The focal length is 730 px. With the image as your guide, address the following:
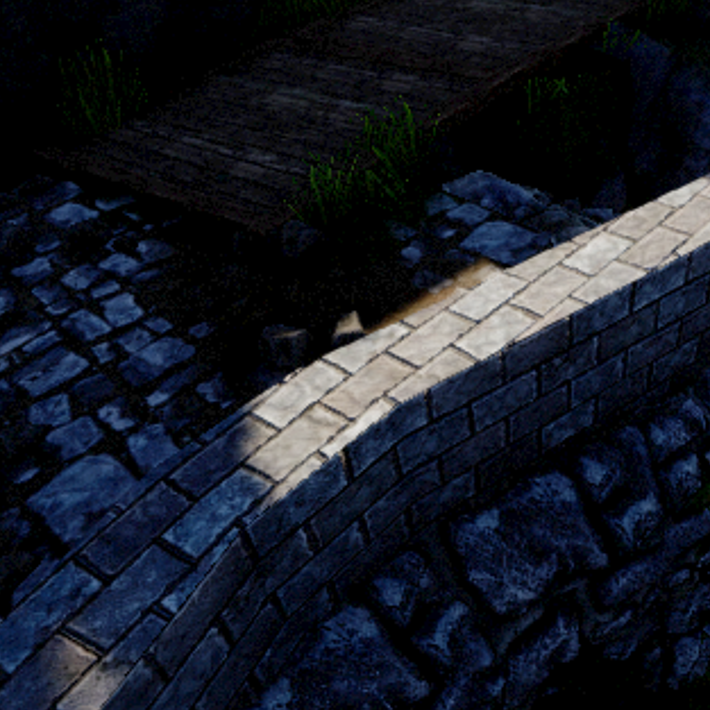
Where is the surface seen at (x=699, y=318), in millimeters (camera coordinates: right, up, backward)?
(1702, 178, -3384)

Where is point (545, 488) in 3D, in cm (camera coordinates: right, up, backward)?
(88, -62, -320)

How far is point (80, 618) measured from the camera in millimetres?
2191

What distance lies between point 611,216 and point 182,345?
3698mm

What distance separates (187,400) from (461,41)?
17.3 ft

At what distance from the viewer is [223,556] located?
228cm

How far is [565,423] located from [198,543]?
1.76 metres

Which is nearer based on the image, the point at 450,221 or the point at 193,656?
the point at 193,656

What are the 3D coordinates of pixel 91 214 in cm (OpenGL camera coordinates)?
(-187, 101, -573)

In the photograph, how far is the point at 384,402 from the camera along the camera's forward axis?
8.74 feet

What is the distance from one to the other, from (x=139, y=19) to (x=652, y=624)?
257 inches

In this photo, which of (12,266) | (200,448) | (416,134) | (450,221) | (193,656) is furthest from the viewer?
(416,134)

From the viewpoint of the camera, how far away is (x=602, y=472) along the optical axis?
328 cm

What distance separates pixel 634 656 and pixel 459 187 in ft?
11.0

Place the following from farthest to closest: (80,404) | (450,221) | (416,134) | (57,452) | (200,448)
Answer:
(416,134)
(450,221)
(80,404)
(57,452)
(200,448)

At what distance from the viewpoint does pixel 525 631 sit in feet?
10.4

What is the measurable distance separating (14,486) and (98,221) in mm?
2330

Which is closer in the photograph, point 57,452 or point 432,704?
point 432,704

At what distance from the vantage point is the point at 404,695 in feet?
9.30

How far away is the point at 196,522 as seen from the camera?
2.39 meters

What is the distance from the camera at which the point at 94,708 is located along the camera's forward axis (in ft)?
6.42

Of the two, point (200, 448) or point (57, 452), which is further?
point (57, 452)

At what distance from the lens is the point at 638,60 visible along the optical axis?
712 centimetres
